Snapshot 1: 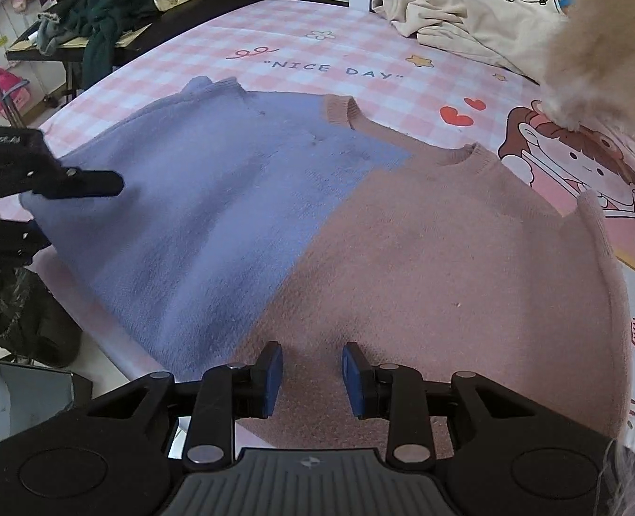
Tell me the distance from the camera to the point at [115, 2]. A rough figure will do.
The camera is separated from the point at [115, 2] by 39cm.
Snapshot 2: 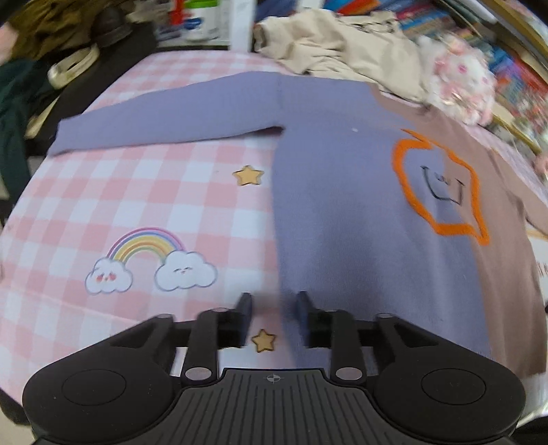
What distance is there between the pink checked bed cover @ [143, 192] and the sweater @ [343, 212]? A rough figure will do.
A string stretched from the pink checked bed cover @ [143, 192] to the sweater @ [343, 212] would measure 17cm.
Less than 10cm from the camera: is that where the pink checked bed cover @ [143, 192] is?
No
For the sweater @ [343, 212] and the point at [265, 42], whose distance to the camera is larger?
Of the sweater @ [343, 212] and the point at [265, 42], the more remote from the camera is the point at [265, 42].
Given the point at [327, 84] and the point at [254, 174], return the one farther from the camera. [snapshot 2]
Comparing the point at [254, 174] and the point at [327, 84], the more distant object is the point at [327, 84].
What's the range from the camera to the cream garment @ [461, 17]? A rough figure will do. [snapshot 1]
The camera sees the cream garment @ [461, 17] at a depth of 38cm.
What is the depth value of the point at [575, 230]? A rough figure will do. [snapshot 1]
The depth of the point at [575, 230] is 20cm.
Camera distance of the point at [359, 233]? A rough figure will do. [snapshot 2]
The range from the camera to the point at [359, 233] is 19cm.
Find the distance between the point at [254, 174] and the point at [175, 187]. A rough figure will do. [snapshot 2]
distance from the point at [254, 174] to the point at [175, 187] is roughly 7cm
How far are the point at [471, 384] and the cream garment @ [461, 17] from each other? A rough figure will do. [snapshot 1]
The distance from the point at [471, 384] to the cream garment @ [461, 17] is 51cm.
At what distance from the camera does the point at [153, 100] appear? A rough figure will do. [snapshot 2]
The depth of the point at [153, 100] is 28cm.
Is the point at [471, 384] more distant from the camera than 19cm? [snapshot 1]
No
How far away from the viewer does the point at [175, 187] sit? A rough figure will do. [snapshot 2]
The picture puts the point at [175, 187] at a depth of 21cm.
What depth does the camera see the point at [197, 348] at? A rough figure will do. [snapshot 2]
Measured from the camera, the point at [197, 348] is 7cm away.
